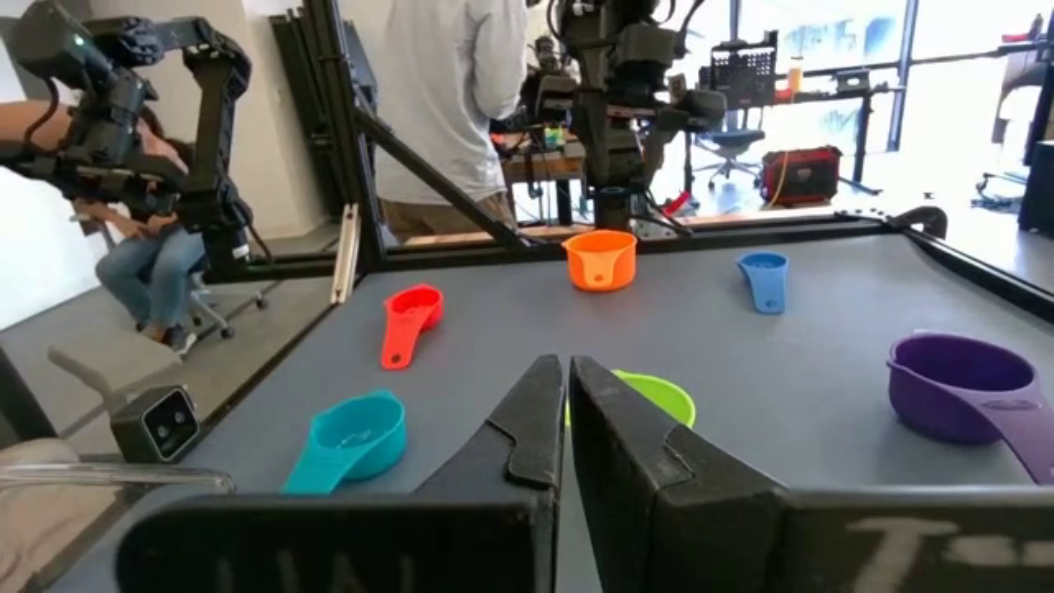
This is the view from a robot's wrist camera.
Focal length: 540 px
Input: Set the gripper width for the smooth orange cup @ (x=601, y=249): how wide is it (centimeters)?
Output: Approx. 8.2 centimeters
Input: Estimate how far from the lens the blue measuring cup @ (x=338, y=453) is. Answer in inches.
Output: Approx. 14.1 inches
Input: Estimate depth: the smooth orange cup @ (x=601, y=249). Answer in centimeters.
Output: Approx. 70.3 centimeters
